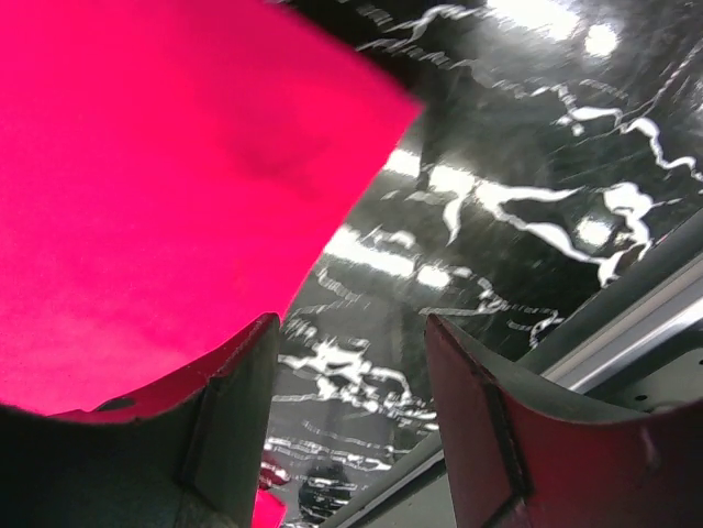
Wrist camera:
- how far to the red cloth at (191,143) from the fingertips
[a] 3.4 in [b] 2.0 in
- [a]
